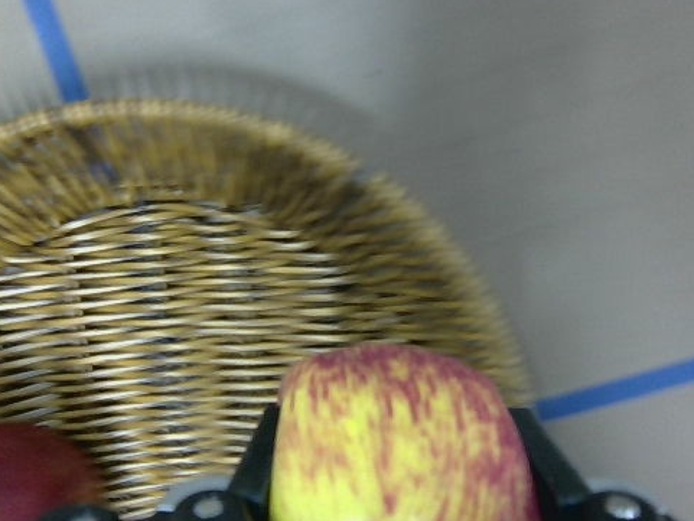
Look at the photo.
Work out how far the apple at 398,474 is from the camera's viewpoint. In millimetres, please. 122
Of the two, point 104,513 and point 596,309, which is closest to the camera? point 104,513
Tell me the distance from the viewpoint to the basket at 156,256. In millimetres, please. 237
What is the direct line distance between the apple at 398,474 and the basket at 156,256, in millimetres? 144
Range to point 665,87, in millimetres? 227
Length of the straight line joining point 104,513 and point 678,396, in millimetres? 220
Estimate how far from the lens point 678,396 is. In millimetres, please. 257
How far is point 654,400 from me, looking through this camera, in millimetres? 257
